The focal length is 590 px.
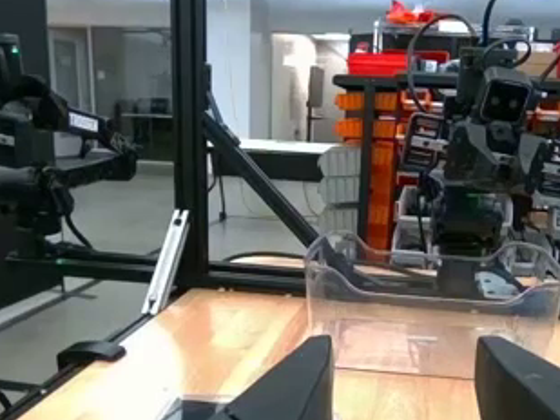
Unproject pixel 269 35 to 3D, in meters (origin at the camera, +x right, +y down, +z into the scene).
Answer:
(-0.070, -1.408, 4.929)

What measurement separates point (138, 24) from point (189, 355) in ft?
15.772

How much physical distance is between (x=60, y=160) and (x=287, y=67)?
4243mm

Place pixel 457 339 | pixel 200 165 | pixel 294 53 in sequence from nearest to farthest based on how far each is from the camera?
pixel 457 339, pixel 200 165, pixel 294 53

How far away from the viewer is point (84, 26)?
16.619ft

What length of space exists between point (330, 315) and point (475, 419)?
16.0 centimetres

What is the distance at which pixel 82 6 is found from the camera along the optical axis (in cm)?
504.6

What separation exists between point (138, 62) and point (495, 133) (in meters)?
4.795

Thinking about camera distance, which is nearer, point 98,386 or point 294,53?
point 98,386

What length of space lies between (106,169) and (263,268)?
257mm

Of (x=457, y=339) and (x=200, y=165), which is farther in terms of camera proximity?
(x=200, y=165)

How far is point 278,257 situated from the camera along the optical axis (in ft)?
3.000

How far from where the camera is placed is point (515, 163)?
0.540 m

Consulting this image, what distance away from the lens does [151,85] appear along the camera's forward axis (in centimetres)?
503.5

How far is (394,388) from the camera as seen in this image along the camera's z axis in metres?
0.509

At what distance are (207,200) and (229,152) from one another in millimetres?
68

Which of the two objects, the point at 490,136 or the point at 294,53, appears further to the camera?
the point at 294,53

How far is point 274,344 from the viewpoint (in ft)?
1.999

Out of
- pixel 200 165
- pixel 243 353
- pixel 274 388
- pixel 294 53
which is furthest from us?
pixel 294 53

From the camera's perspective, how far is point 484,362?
0.096 m

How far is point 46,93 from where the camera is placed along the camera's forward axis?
32.85 inches

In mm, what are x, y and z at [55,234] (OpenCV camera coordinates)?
(-323, 38, 894)

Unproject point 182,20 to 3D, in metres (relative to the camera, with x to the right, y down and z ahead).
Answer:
(-0.113, -0.224, 0.737)
